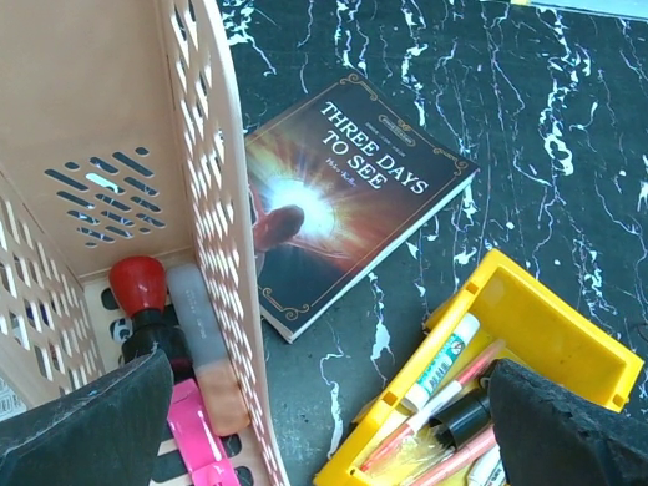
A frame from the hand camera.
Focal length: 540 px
Is the peach basket near x=3, y=112 on the gripper's right or left side? Reply in plain English.
Left, I think.
Advance the TCP 6 cm along its approach direction: would it remain short of the peach basket near x=3, y=112?
yes
I need to line up with the yellow bin near x=563, y=330. How far sideways? Answer in centimetres. Reply in plain English.
15.0 cm right, more or less.
How far ahead, along the approach direction, is the yellow bin near x=563, y=330 from the gripper fingers? Answer in centimetres. Reply in plain English.
The yellow bin near x=563, y=330: 12.6 cm.
